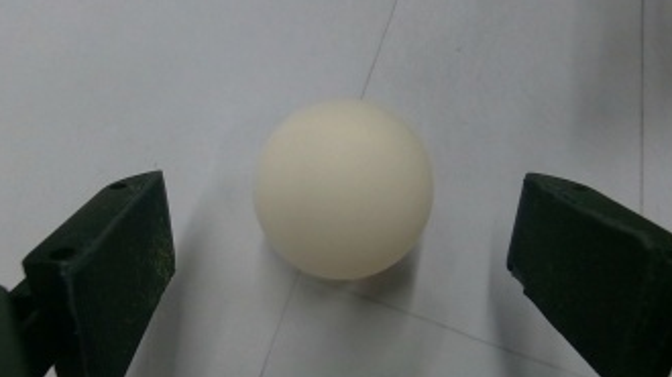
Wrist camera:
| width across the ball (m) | 0.036 |
